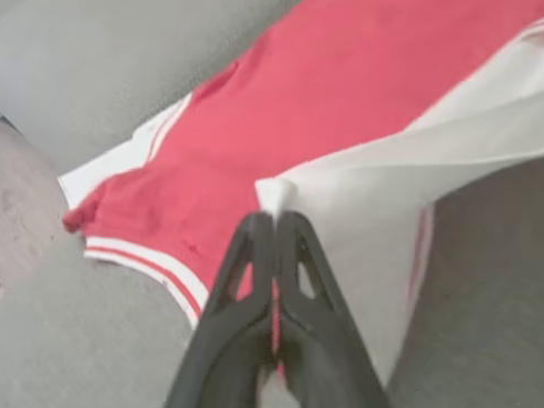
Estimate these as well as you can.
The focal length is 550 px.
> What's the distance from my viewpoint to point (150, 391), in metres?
0.238 metres
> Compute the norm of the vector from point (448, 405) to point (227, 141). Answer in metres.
0.222 metres
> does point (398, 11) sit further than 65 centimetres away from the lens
No
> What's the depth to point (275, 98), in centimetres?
36.4 centimetres
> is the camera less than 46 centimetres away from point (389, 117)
Yes
